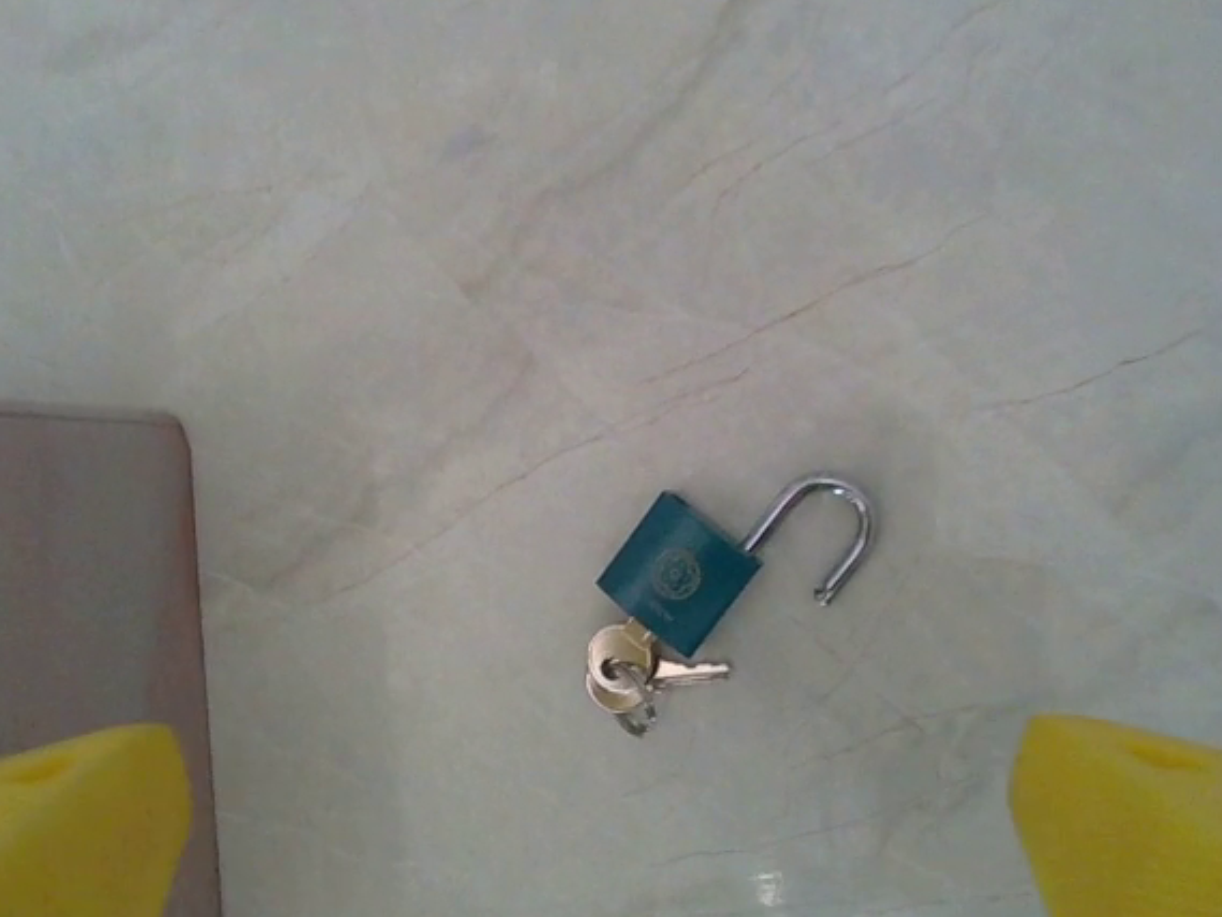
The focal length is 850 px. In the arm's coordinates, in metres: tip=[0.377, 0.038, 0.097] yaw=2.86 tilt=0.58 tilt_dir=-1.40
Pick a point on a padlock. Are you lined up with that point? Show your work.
Padlock: pixel (679, 568)
Where the gripper would land: (704, 641)
Error right in the image ≈ -0.005 m
Error up in the image ≈ 0.015 m
Image right, in the arm's axes = (cos(yaw), sin(yaw)) = (cos(2.86), sin(2.86)) = (-0.961, 0.278)
Image up, in the arm's axes = (-sin(yaw), cos(yaw)) = (-0.278, -0.961)
Move = error right * image right + error up * image up = -0.005 * (-0.961, 0.278) + 0.015 * (-0.278, -0.961) = (0.001, -0.016) m
Target = tip + move = (0.377, 0.038) + (0.001, -0.016) = (0.378, 0.022) m
Distance to move = sqrt(0.001^2 + (-0.016)^2) = 0.016 m
Lined up (within 0.02 m)? 0.016 < 0.02, so yes
